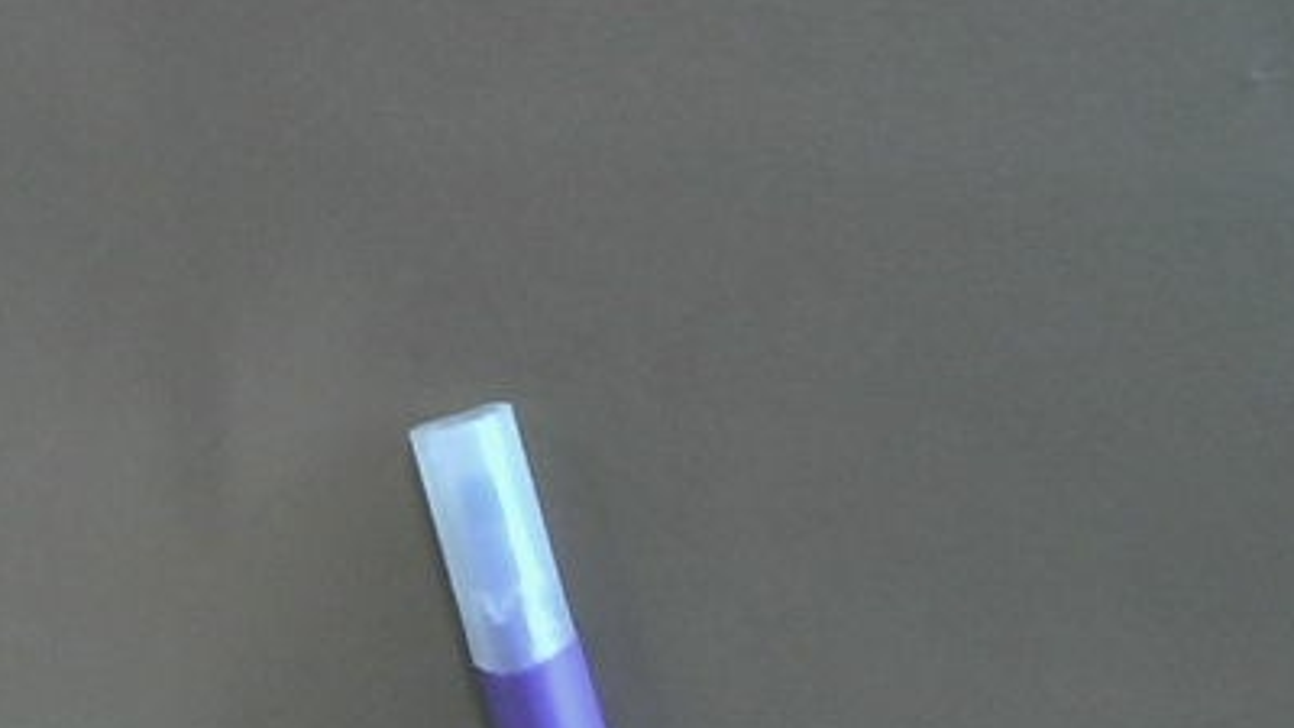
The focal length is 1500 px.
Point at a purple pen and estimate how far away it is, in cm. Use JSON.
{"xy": [541, 706], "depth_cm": 21.3}
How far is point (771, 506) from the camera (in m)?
0.221
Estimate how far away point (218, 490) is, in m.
0.231
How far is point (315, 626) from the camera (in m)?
0.230
